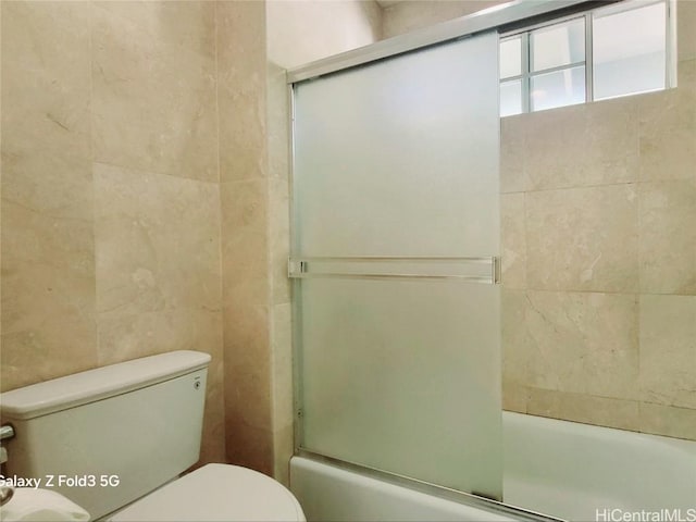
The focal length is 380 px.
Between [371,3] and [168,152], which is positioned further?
[371,3]

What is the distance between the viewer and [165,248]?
129cm

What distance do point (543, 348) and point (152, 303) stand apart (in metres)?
1.67

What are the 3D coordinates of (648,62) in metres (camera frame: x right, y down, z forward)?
(1.32, -0.87, 1.68)

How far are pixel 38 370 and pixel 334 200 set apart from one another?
38.8 inches

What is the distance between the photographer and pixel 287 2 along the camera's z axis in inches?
56.8

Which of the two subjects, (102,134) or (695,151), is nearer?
(102,134)

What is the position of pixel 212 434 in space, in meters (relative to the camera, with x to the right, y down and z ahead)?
(-0.51, 0.66, 1.44)

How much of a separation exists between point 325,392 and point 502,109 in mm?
1672

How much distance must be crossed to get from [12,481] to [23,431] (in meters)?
0.12

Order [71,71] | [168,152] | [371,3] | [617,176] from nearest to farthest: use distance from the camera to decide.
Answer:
[71,71], [168,152], [617,176], [371,3]

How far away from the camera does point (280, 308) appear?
1.41m

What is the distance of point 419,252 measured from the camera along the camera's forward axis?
120cm

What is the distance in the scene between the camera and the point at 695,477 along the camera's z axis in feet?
4.56

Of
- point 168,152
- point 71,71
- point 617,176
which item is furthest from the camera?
point 617,176

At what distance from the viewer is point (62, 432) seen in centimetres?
90

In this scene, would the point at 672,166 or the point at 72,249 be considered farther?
the point at 672,166

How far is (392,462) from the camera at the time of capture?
4.23 ft

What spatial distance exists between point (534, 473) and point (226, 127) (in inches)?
76.8

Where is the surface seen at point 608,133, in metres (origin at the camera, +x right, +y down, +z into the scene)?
(1.10, -0.54, 1.61)

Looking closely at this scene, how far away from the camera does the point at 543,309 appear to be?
1776mm

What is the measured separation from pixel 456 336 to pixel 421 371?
17 centimetres

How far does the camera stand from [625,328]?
1606 mm
